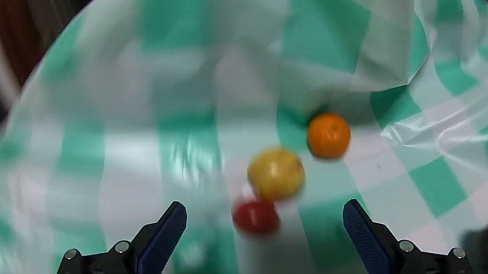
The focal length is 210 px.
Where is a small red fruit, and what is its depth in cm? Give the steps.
Position in the image: (256, 217)
Opposite edges: (232, 219), (278, 216)
Size in the image = √((278 − 232)² + (219 − 216)²) = 46 px
Physical size ≈ 3.1 cm
Distance from the camera = focal length × physical size / size in the image = 210 × 3.1 / 46 = 14.2 cm
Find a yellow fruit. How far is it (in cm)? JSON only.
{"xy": [276, 175], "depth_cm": 14.1}
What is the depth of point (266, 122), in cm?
19.1
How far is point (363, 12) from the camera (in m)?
0.099
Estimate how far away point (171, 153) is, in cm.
16.6
